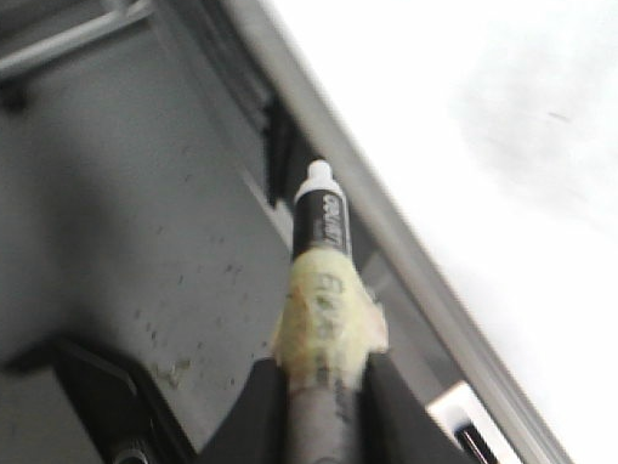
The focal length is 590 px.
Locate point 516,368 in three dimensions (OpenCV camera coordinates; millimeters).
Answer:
(91, 60, 261)

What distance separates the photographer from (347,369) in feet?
0.355

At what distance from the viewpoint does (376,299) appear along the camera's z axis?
50.7cm

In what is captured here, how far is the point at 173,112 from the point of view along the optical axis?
1267mm

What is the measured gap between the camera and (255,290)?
1.145m

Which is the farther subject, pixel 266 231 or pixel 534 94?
pixel 266 231

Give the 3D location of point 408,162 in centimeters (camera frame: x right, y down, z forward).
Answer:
(4.6, -3.2, 27.5)

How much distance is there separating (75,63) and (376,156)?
3.889 feet

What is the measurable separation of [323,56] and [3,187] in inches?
43.16

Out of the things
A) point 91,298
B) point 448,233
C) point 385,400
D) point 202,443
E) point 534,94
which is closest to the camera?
point 385,400

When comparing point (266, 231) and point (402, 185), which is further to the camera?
point (266, 231)

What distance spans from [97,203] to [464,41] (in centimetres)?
106.8

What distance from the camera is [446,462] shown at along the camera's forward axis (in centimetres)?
7.8

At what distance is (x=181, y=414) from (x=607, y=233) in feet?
3.159

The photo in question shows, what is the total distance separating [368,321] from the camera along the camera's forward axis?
0.126 m

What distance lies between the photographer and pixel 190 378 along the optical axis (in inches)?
42.82

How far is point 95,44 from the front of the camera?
51.44 inches

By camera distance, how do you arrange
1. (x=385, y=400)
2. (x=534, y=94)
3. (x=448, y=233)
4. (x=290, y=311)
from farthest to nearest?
(x=448, y=233) → (x=534, y=94) → (x=290, y=311) → (x=385, y=400)

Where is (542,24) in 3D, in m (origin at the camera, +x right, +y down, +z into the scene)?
(0.089, -0.079, 0.228)

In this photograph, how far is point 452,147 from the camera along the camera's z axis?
0.260 meters

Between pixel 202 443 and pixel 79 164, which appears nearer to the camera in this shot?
pixel 202 443

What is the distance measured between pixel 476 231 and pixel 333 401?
17.6cm
